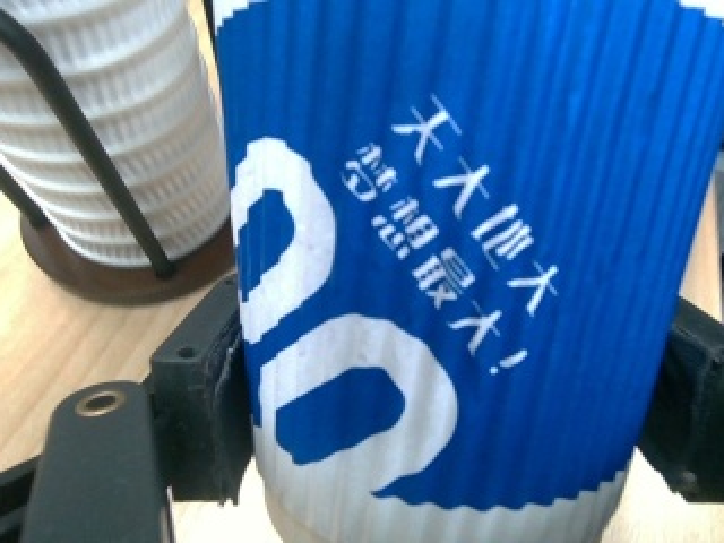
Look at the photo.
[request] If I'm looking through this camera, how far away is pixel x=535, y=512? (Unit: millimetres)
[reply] 63 mm
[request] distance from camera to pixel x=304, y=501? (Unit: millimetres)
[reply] 67 mm
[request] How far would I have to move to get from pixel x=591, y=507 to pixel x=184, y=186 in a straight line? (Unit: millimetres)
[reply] 168 mm
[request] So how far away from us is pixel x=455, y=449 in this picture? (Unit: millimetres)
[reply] 59 mm
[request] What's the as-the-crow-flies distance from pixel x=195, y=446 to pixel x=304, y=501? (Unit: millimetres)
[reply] 17 mm
